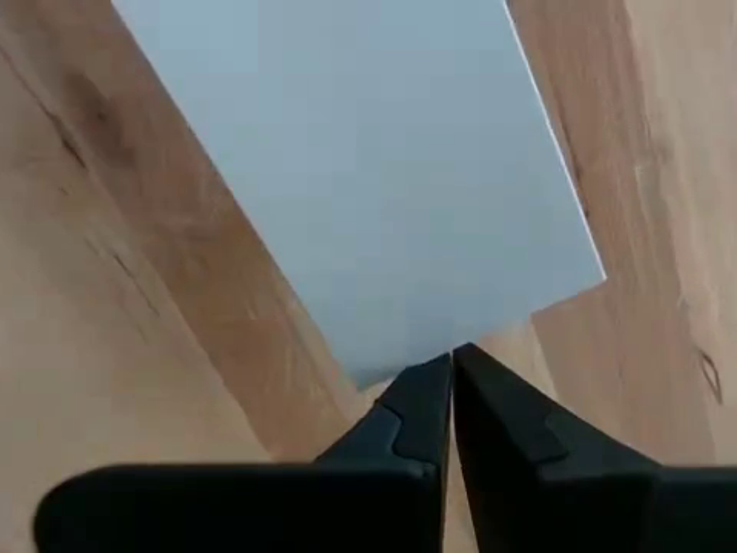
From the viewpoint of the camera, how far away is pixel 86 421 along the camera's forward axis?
0.487 feet

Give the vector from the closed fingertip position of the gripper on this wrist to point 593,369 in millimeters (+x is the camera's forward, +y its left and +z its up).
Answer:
(39, -50, -10)

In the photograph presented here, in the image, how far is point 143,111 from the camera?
0.121 m

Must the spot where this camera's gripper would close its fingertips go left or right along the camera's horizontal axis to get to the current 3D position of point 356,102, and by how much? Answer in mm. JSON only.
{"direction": "left", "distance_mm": 20}

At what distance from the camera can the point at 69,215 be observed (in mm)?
129

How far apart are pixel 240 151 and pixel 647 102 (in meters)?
0.103

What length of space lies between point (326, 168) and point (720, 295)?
0.127m

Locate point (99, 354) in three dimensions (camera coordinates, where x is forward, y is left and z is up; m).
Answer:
(0.142, 0.074, -0.021)

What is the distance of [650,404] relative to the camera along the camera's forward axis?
15.1 cm

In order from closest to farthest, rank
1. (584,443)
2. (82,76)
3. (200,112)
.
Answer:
(584,443)
(200,112)
(82,76)

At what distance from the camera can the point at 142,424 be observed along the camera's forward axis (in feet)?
0.489

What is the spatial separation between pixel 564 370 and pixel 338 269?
0.301 feet

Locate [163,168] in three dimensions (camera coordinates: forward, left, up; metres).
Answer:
(0.125, 0.050, 0.027)

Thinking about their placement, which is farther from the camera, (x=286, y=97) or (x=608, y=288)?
(x=608, y=288)

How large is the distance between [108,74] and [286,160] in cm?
6.5

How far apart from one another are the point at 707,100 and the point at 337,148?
10.4 cm

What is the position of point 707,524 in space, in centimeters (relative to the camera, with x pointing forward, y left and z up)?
(3.3, -2.4, -1.7)

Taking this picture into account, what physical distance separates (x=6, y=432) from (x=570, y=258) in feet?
0.525

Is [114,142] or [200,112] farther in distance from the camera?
[114,142]

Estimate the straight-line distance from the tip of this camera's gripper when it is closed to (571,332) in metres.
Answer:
0.054

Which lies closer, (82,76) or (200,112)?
(200,112)

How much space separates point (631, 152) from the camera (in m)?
0.126

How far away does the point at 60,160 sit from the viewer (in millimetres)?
125

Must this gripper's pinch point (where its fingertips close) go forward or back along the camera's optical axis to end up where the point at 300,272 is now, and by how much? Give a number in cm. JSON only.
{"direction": "back", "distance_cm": 1.9}

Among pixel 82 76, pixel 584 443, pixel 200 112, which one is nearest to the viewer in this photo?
pixel 584 443

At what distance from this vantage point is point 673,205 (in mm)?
130

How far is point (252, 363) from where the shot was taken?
0.144 m
